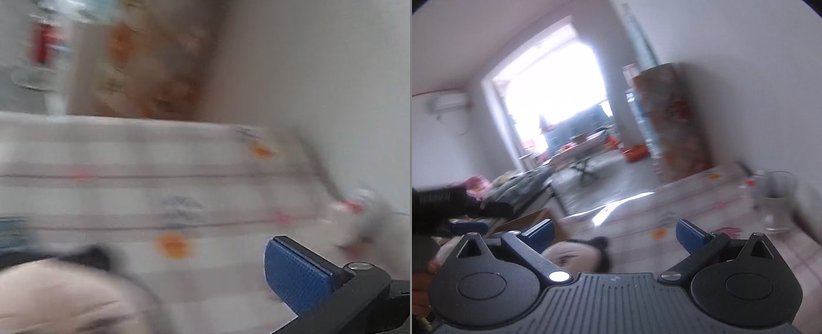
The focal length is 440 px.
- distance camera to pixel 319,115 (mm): 632
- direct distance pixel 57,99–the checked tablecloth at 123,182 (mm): 792
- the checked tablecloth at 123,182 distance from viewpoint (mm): 468
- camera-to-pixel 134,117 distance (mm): 865
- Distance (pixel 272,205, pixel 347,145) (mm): 153
